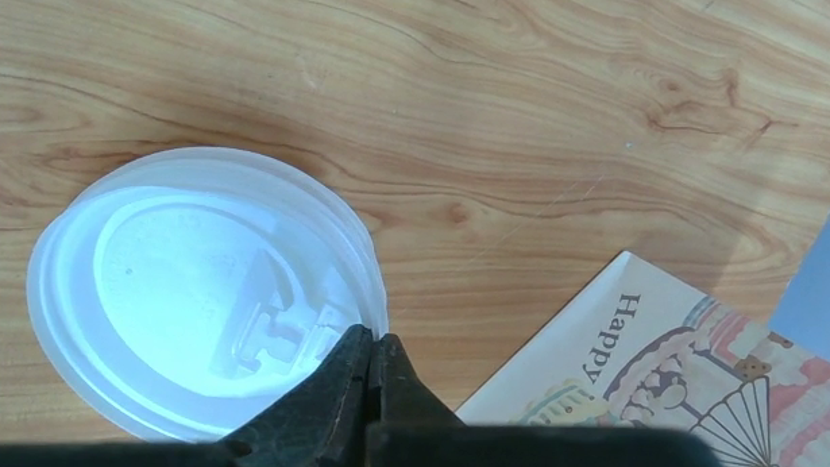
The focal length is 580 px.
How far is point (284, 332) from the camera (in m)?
0.17
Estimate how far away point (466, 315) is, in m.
0.24
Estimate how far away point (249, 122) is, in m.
0.17
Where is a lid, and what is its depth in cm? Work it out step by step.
Pixel: (180, 286)
Endpoints: (60, 373), (337, 195)
Apparent size = √((337 − 60)² + (373 − 195)²) = 329 px
Real size ≈ 9.2 cm
Depth = focal length × real size ÷ apparent size = 580 × 9.2 ÷ 329 = 16.2 cm
